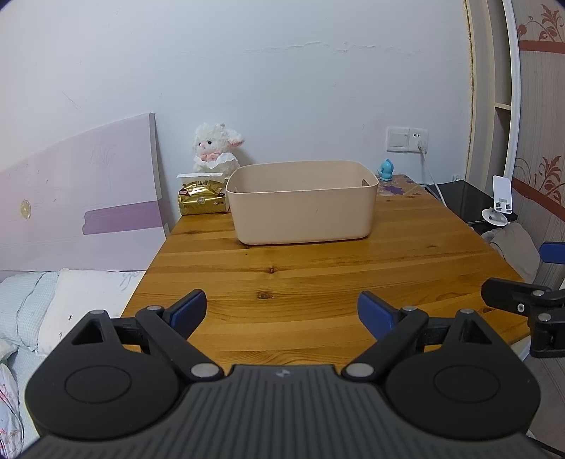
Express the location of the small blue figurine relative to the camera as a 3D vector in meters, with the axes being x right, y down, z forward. (0.344, -0.200, 0.818)
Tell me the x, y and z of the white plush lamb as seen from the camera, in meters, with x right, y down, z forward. (-0.195, -0.237, 0.728)
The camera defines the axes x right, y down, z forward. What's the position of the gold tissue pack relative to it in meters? (-0.212, -0.079, 0.670)
